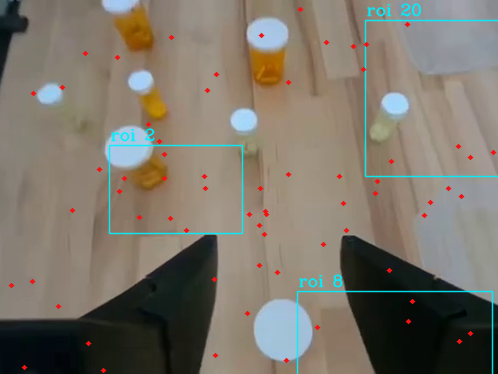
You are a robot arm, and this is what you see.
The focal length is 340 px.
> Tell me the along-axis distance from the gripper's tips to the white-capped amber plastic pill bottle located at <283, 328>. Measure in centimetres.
11.0
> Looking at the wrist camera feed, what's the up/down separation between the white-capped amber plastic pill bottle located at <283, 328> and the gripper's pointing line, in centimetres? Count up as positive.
-13.4
